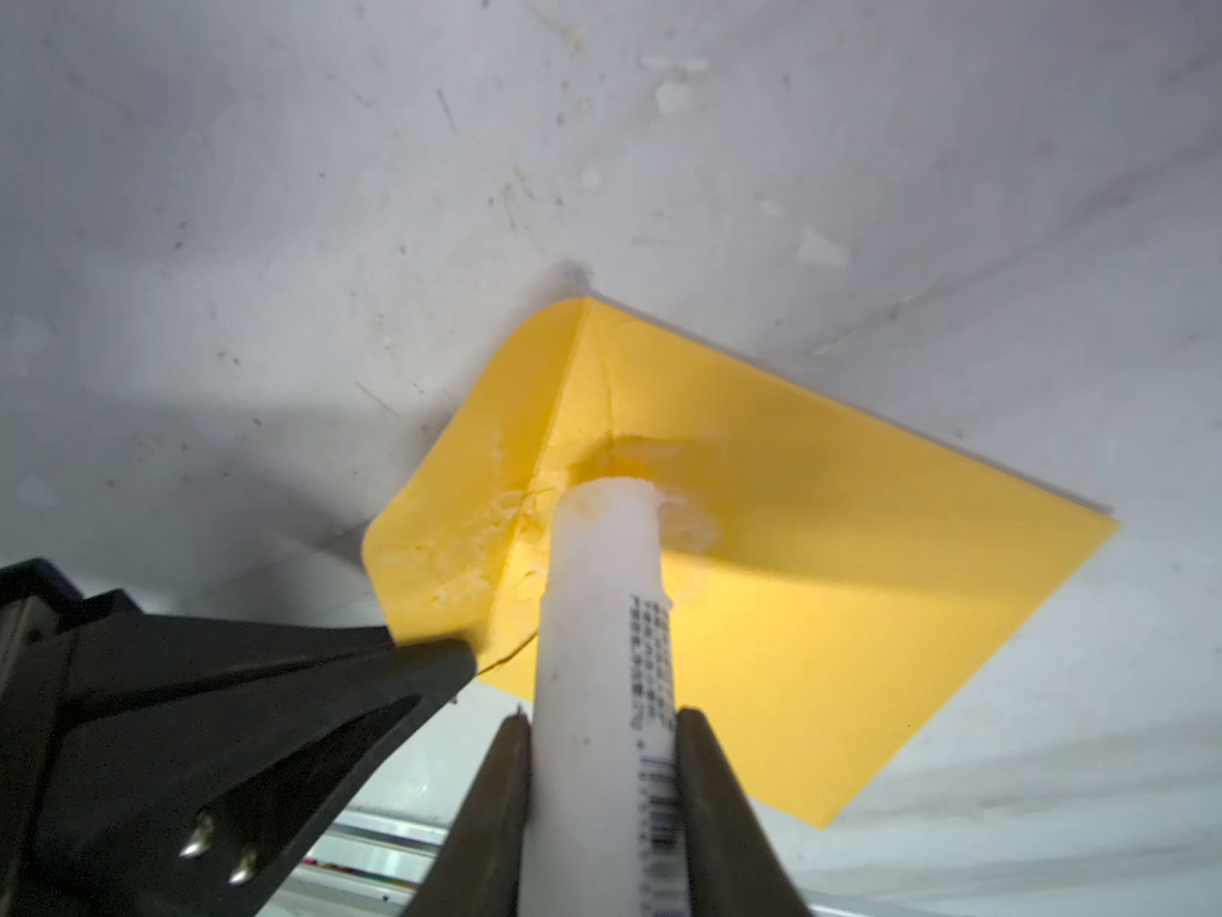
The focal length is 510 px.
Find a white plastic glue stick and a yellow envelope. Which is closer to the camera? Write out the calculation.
White plastic glue stick: at (604, 845), depth ≈ 6.7 cm
Yellow envelope: at (859, 555), depth ≈ 11.4 cm
Comparison: 6.7 < 11.4
Answer: white plastic glue stick
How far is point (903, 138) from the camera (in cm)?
8.4
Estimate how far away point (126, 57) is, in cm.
10.2
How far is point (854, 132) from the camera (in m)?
0.085
